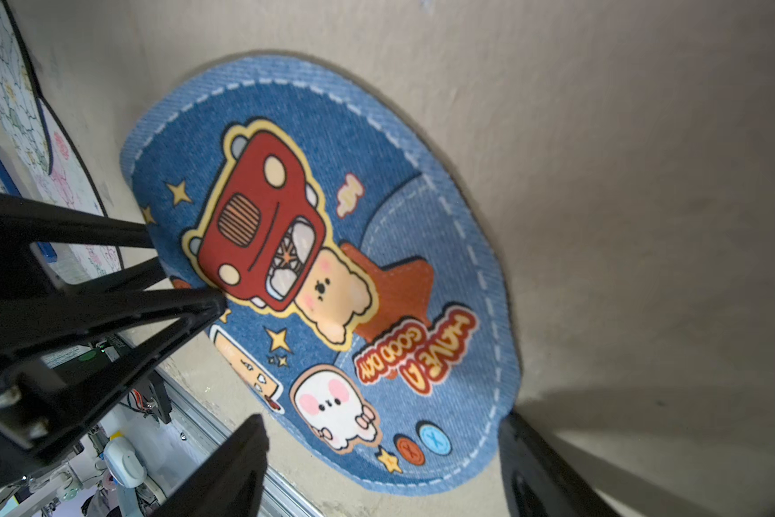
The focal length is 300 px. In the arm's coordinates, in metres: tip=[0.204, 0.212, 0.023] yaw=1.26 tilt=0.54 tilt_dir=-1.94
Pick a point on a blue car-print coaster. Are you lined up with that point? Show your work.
Blue car-print coaster: at (304, 208)
Going straight down, the gripper lands at: (408, 399)
Offset right in the image ≈ -0.037 m
Offset up in the image ≈ 0.060 m
Image right, in the arm's axes = (cos(yaw), sin(yaw)) = (cos(1.26), sin(1.26)) = (0.306, 0.952)
Image up, in the arm's axes = (-sin(yaw), cos(yaw)) = (-0.952, 0.306)
Move = offset right × image right + offset up × image up = -0.037 × (0.306, 0.952) + 0.060 × (-0.952, 0.306) = (-0.068, -0.017) m
Target = tip + move = (0.204, 0.212) + (-0.068, -0.017) = (0.136, 0.195) m
Length of the move = √((-0.068)² + (-0.017)²) = 0.070 m
Lined up (within 0.02 m)? 0.070 ≥ 0.02, so no
